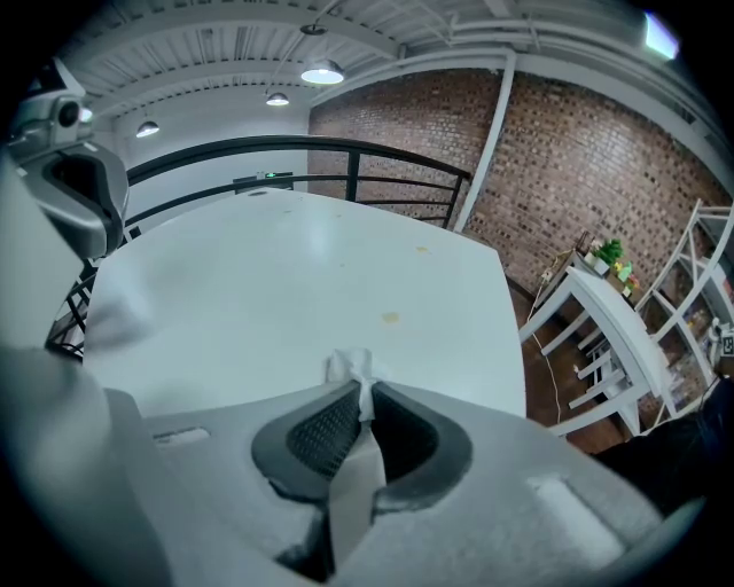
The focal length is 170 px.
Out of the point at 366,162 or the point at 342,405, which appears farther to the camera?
the point at 366,162

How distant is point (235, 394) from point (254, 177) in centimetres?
653.4

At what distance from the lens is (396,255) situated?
0.25 m

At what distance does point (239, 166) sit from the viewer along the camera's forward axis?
12.018 feet

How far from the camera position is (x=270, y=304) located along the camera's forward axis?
15.0cm

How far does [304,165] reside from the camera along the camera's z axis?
4906 mm

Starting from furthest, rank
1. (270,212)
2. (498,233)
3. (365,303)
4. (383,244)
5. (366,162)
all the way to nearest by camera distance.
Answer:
1. (366,162)
2. (498,233)
3. (270,212)
4. (383,244)
5. (365,303)

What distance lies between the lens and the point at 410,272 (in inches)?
8.58

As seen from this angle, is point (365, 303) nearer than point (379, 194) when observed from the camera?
Yes

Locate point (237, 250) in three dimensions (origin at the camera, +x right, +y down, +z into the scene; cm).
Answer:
(-18.7, -6.4, 21.1)

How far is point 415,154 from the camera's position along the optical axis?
1.11 m

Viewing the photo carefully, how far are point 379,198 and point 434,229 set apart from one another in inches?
123.10

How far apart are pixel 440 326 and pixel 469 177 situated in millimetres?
2380

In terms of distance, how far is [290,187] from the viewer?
5.13 meters

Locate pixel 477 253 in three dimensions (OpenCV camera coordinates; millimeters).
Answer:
(214, -81, 302)

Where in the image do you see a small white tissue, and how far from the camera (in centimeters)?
(350, 367), 11.0 centimeters

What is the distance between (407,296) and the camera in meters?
0.18

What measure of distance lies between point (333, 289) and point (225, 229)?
273mm
